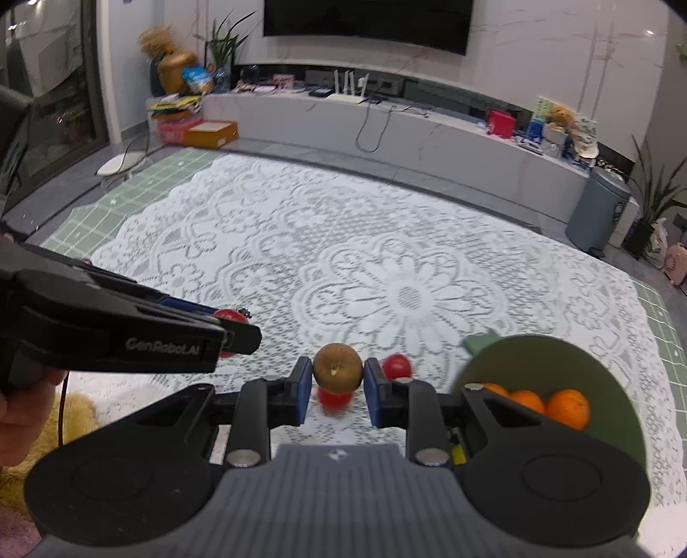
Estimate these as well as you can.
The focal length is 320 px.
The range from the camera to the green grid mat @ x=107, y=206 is 47 cm.
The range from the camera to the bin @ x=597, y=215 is 116 cm.
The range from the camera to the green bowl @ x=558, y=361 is 23 cm.
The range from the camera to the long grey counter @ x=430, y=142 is 152 cm.
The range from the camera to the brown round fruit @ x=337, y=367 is 15 cm.
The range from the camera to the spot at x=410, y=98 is 166 cm.
